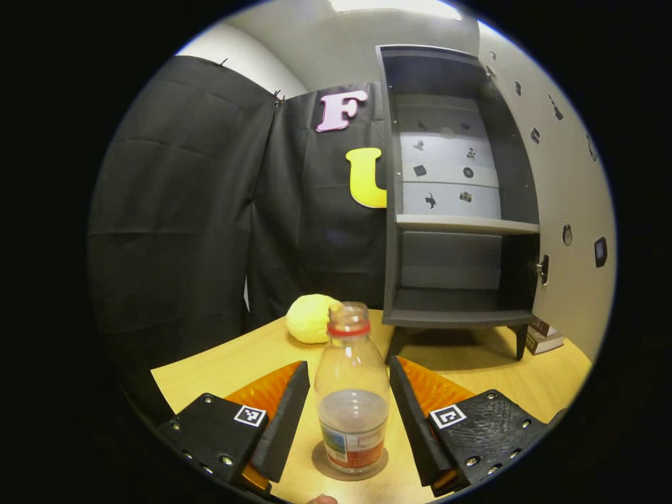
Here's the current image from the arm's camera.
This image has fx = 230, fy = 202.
The real-world distance between the spot at (309, 168) and the spot at (381, 276) is approximately 64.3 cm.
Checking the spot at (248, 353) against the spot at (381, 276), the farther from the camera turns out to be the spot at (381, 276).
In this photo, of the spot at (493, 356) and the spot at (266, 229), the one closer to the camera is the spot at (493, 356).
Out of the spot at (197, 381) and the spot at (288, 340), closest to the camera is the spot at (197, 381).
Relative to the camera, the spot at (309, 168) sits at a depth of 96.9 cm.
